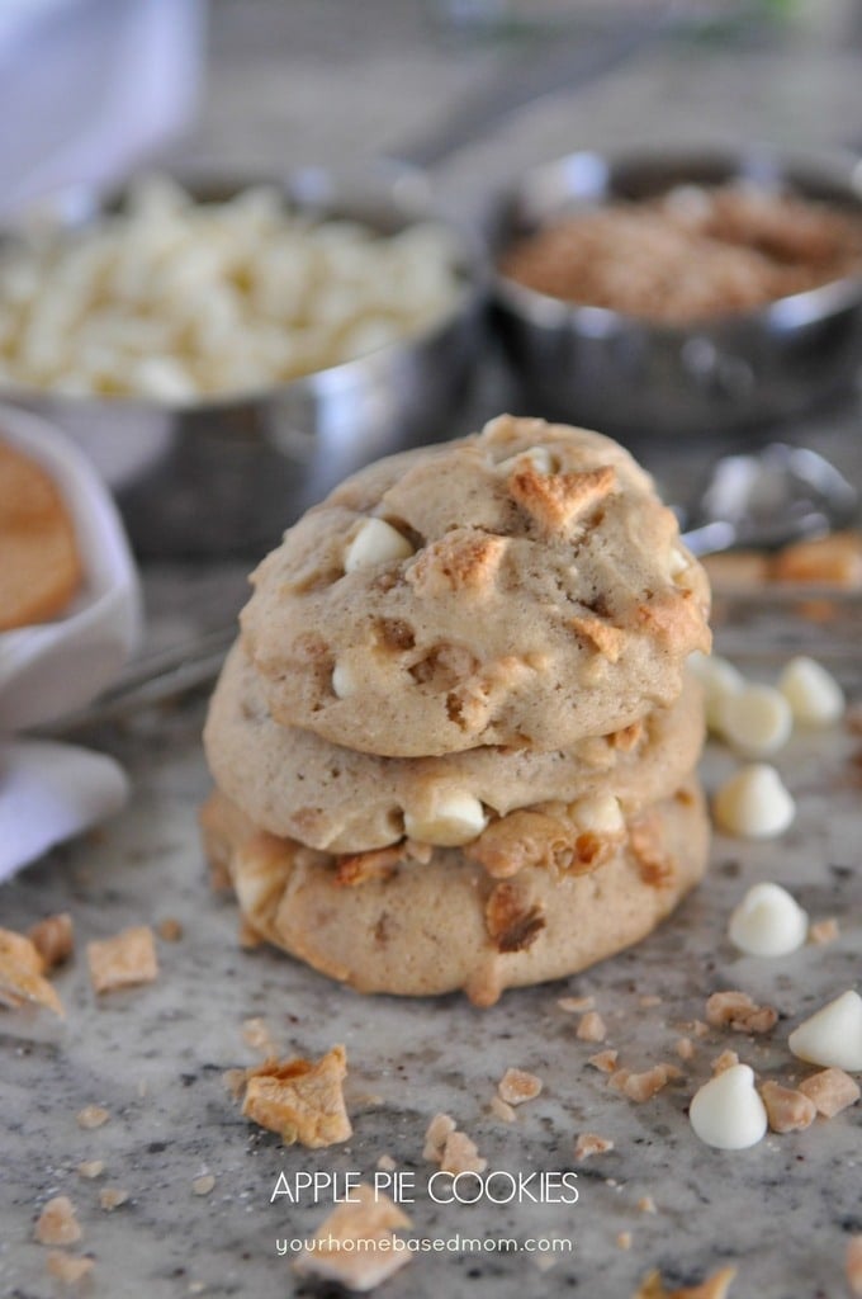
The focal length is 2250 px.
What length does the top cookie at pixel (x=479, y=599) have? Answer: 5.8 cm
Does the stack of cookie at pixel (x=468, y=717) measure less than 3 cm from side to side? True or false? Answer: False
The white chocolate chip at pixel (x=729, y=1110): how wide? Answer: 1.0 cm
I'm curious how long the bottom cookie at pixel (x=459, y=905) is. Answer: 6.1 cm
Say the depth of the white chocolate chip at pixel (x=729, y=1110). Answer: 27.6 cm
